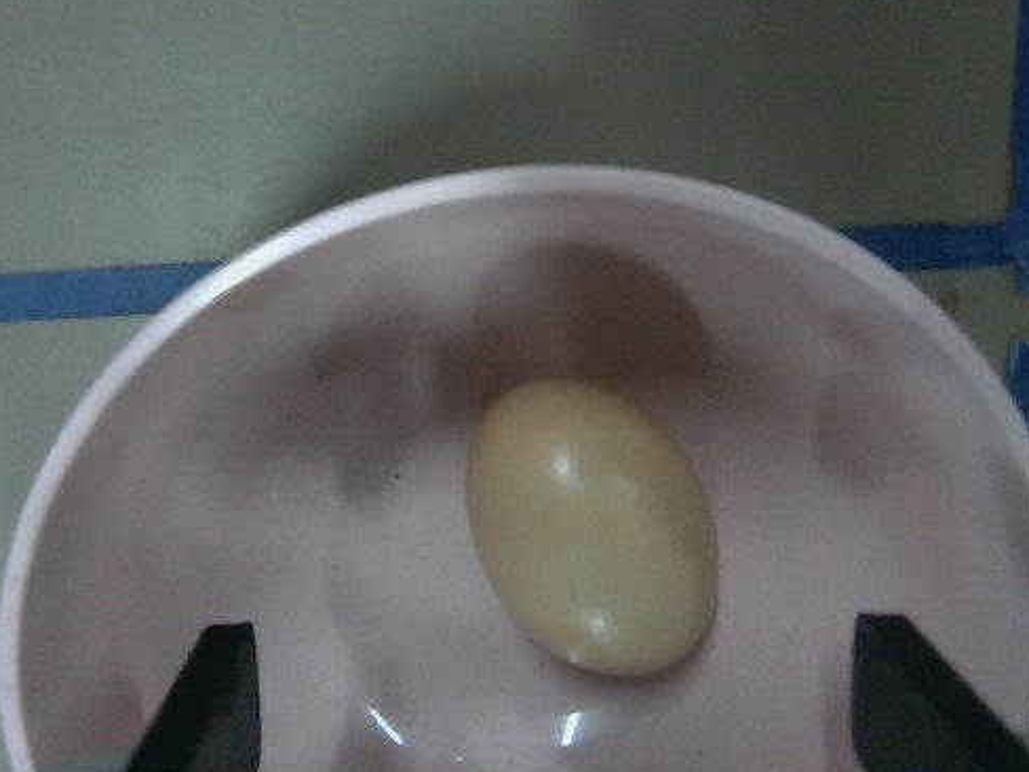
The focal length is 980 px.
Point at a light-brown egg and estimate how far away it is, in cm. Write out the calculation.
Location: (585, 500)
Opposite edges: (544, 380), (642, 674)
Apparent size = √((642 - 544)² + (674 - 380)²) = 310 px
Real size ≈ 5.4 cm
Depth = focal length · real size / apparent size = 980 · 5.4 / 310 = 17.1 cm
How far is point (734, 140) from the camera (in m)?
0.19
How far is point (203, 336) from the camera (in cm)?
13.3
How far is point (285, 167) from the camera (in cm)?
18.6
